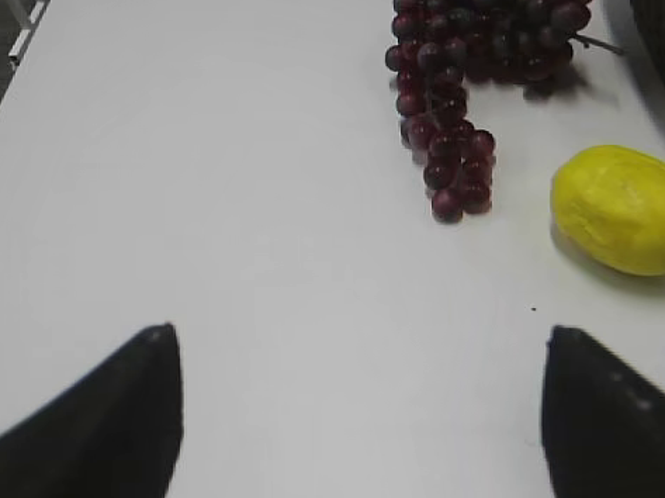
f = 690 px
Q1. How far from the camera would you say the yellow lemon is? Tell me briefly.
A1. I'd say 352 millimeters.

Q2. The gripper tips — how far from the grape? Tell me briefly.
A2. About 385 millimeters.

Q3. What lateral offset separates the yellow lemon from the gripper's fingertips? Tell me briefly.
A3. Roughly 139 millimeters to the right for the yellow lemon.

